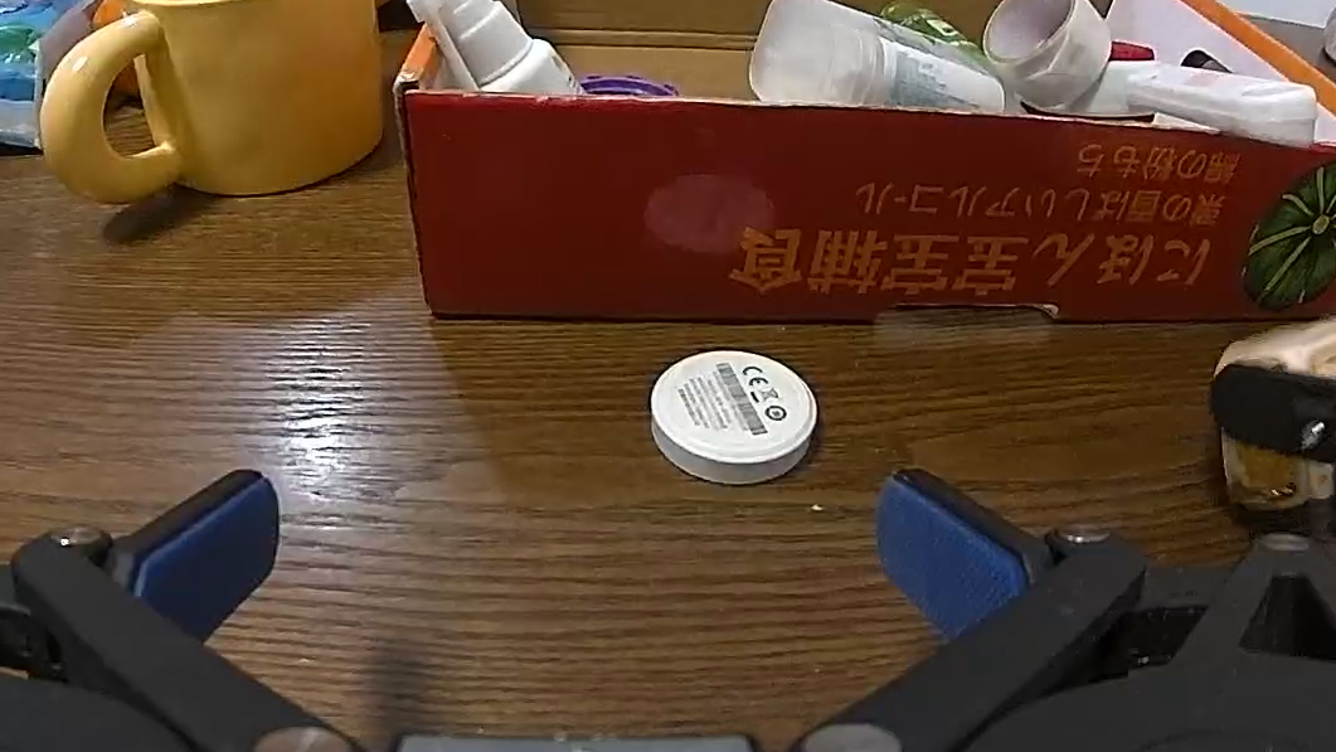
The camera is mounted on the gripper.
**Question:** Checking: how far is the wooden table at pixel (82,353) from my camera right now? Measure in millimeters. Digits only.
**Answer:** 250

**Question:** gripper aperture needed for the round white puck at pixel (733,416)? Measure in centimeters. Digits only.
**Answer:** 4.1

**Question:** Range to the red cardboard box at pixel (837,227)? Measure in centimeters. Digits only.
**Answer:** 24.2

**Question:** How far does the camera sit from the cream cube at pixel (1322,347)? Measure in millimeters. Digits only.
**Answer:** 171

